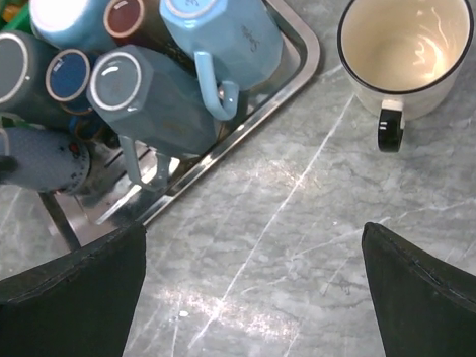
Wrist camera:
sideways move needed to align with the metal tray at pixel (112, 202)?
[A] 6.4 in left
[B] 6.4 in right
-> [A] 6.4 in left
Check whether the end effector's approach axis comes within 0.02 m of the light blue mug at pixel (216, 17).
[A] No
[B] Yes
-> [A] No
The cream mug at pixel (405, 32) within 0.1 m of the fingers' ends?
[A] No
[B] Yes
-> [A] No
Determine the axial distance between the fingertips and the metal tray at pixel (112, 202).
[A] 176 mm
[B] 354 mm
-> [A] 176 mm
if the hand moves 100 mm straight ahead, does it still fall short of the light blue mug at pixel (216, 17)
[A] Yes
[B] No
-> [A] Yes
